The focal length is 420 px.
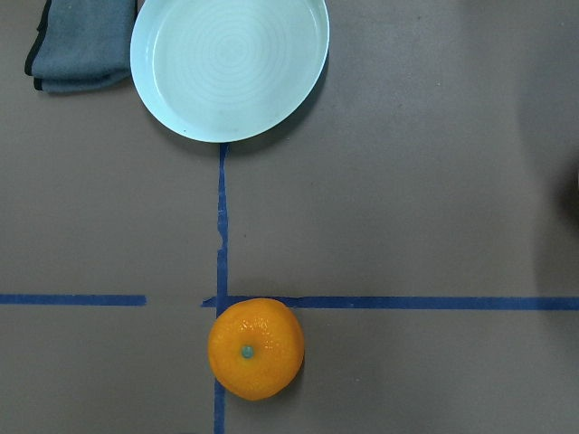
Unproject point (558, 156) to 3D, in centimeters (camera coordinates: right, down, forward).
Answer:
(21.0, -4.6, 32.8)

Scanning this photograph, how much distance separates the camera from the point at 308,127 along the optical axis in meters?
0.37

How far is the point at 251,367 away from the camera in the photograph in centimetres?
30.1

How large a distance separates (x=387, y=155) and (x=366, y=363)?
0.17 metres

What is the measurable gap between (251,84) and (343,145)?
0.10 metres

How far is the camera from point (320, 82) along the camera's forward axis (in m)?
0.37

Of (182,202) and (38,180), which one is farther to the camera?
(38,180)

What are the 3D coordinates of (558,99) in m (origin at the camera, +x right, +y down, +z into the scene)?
(0.214, -0.093, 0.333)

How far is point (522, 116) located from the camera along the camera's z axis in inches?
13.24

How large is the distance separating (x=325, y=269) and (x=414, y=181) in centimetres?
10.5

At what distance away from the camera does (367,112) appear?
361mm

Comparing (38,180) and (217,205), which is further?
(38,180)

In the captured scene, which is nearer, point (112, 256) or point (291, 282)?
point (291, 282)

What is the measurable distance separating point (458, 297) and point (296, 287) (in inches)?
5.11

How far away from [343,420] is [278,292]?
11.4 centimetres

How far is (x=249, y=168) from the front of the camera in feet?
1.23

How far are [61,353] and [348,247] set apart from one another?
0.28 metres

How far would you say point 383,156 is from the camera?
354 millimetres

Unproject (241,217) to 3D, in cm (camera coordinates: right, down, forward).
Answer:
(-4.4, 0.2, 37.1)

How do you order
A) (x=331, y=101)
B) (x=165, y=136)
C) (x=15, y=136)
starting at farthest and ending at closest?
(x=15, y=136), (x=165, y=136), (x=331, y=101)

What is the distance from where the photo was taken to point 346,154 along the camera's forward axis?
360 mm

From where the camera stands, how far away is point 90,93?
1.365 ft

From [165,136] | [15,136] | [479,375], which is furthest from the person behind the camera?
[15,136]
